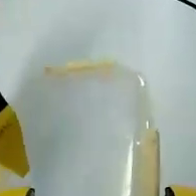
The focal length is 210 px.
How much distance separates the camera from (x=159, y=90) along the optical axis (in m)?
0.225

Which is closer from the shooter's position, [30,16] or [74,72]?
[74,72]

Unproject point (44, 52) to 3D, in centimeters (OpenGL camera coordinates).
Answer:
(-7.7, 6.4, -29.6)

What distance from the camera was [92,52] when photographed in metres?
0.273

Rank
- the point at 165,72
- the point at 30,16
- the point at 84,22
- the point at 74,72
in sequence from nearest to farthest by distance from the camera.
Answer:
the point at 165,72 < the point at 74,72 < the point at 84,22 < the point at 30,16

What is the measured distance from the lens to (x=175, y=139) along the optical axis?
0.195 metres

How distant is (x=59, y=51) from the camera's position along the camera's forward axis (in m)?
0.289

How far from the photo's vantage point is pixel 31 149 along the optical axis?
22.5 centimetres

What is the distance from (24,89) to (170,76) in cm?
18.3

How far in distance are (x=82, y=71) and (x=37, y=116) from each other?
7.8cm

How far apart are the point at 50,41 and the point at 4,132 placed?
227 millimetres

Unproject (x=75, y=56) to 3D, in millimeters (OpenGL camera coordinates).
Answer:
(-29, 54, -277)

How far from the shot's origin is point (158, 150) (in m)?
0.194

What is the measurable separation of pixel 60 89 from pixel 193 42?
0.177 meters

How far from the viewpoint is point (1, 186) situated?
8.27 inches

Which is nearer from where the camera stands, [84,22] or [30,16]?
[84,22]

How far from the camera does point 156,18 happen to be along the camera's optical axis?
28.1 cm

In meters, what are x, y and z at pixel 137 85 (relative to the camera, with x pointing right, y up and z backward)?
(0.043, 0.013, -0.234)

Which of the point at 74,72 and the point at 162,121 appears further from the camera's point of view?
the point at 74,72

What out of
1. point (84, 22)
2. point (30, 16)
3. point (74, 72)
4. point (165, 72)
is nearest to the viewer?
point (165, 72)

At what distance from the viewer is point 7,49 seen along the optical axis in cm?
32.4

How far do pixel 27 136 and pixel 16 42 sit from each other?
0.562 feet

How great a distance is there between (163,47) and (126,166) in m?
0.150
